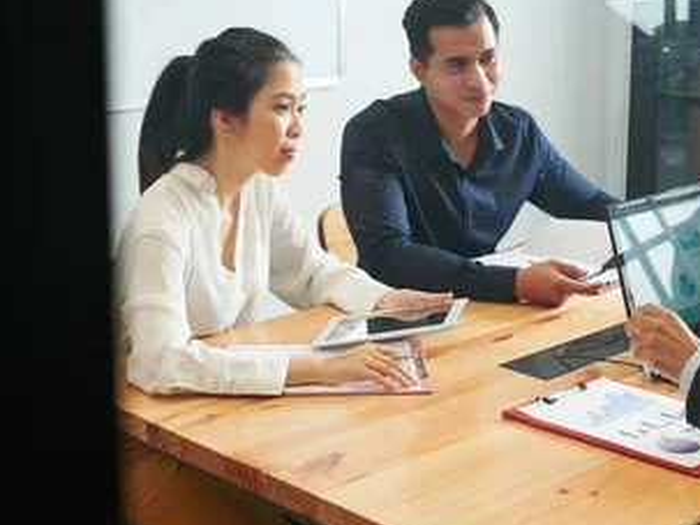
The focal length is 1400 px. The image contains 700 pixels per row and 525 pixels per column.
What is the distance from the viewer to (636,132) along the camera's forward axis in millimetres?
3084

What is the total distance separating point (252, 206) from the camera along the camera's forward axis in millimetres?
1723

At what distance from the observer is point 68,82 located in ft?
0.65

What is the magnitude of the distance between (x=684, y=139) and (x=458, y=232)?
1.09m

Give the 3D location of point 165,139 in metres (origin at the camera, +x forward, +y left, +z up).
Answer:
(1.60, 0.21, 0.14)

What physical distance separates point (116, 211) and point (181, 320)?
1200 millimetres

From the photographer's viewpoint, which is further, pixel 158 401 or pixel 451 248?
pixel 451 248

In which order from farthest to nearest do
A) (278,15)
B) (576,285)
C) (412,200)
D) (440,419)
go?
1. (278,15)
2. (412,200)
3. (576,285)
4. (440,419)

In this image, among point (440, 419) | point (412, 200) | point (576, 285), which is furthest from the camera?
point (412, 200)

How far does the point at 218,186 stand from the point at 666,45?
5.48 ft

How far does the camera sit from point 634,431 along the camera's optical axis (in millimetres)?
1304

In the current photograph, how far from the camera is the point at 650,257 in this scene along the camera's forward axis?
1.52 m

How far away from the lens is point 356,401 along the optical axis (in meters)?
1.39

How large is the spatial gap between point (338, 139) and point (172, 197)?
1.04 metres

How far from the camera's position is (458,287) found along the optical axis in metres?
1.77

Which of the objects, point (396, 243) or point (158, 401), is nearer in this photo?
point (158, 401)

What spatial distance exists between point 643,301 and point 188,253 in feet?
1.62

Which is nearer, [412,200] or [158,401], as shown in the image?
[158,401]

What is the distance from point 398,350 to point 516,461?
32cm

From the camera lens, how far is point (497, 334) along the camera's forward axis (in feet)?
5.31

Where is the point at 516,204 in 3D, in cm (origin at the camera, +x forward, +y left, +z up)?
(213, -25, 9)

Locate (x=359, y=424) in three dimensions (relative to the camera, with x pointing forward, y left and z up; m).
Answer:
(1.32, -0.01, -0.15)

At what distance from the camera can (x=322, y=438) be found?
1288 mm
